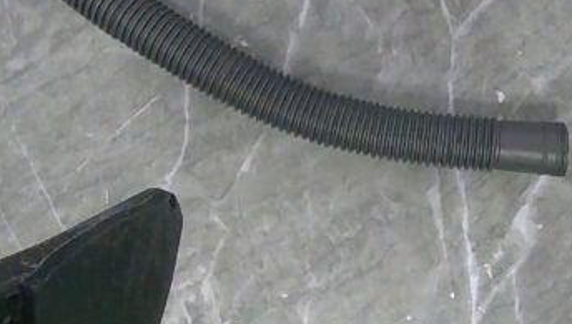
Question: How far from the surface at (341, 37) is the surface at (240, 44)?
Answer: Around 0.047 metres

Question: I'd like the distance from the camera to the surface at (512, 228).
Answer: Around 0.328 metres

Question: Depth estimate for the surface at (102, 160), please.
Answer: Around 0.356 metres

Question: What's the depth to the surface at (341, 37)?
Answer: Around 0.334 metres

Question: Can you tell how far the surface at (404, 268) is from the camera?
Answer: Around 0.337 metres

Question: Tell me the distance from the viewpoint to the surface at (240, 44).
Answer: Around 0.341 metres

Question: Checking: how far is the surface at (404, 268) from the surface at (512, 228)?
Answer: Around 0.054 metres

